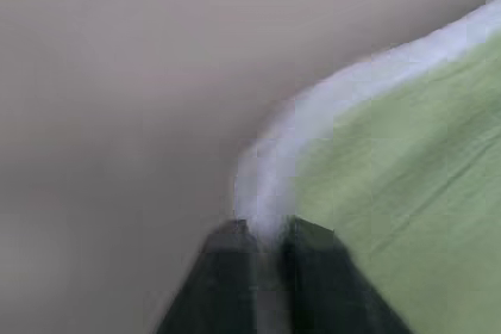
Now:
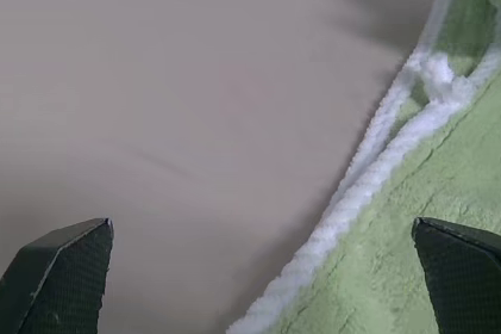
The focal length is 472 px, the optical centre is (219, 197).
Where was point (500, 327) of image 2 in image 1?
on the gripper
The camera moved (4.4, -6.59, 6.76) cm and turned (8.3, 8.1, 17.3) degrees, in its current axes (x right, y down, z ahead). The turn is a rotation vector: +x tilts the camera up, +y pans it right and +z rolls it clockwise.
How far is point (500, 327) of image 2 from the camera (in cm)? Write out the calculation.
In image 1: it moves with the camera, so can't triangulate
Depth by eye ≈ 7.1 cm
